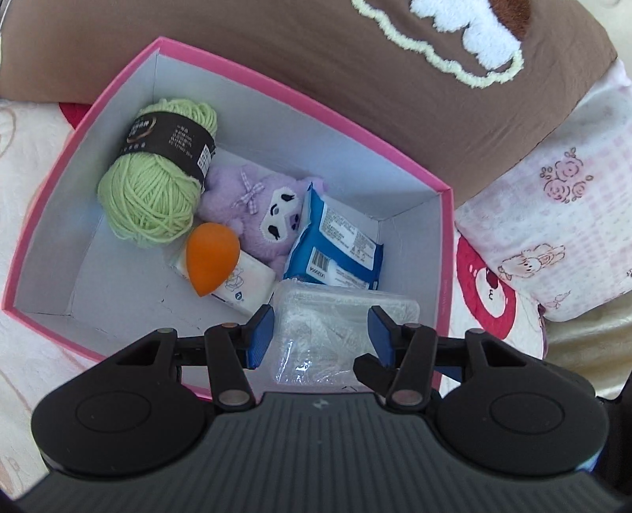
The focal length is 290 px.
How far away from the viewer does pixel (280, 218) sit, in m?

0.244 metres.

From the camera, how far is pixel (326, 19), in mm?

170 millimetres.

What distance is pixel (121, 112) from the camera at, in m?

0.160 metres.

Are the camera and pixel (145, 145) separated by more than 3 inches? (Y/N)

Y.

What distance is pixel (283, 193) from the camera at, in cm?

24.9 centimetres.

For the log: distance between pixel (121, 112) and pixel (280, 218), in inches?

6.1 inches.

